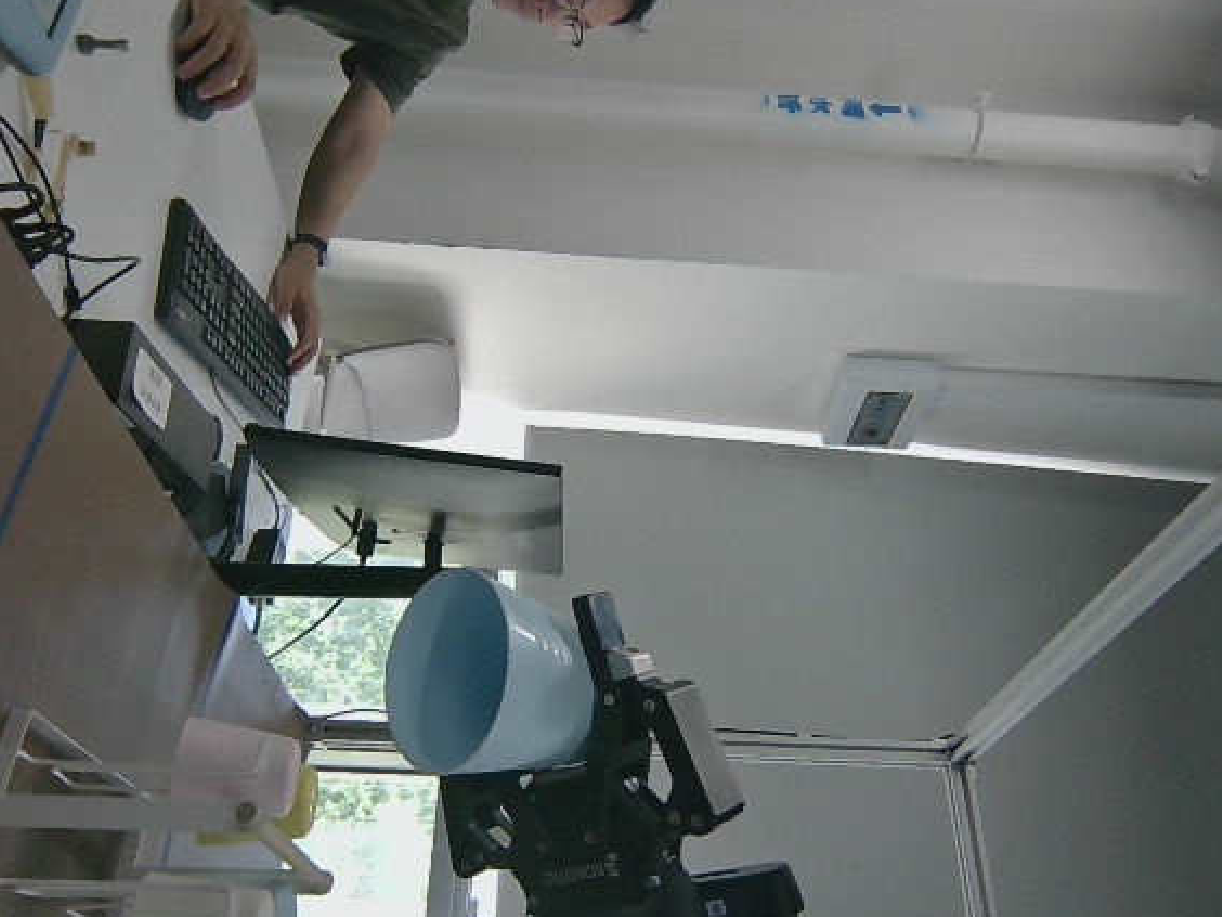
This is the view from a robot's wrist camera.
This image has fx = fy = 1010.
Q1. The cup at x=503, y=701: how wide?
A1. 3.7 inches

Q2. Quick one: depth of the cup at x=503, y=701?
A2. 16.6 inches

